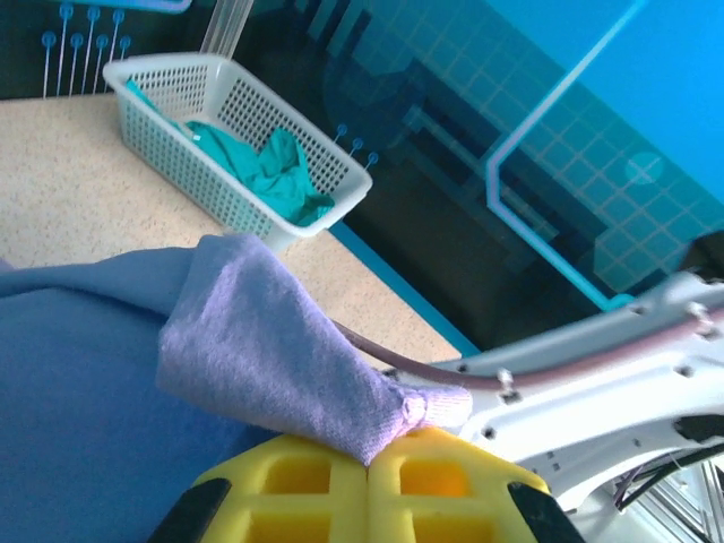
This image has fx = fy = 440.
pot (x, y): No pot in this image.
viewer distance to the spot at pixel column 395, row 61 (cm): 66.6
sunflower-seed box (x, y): Not in view.
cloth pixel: column 272, row 339
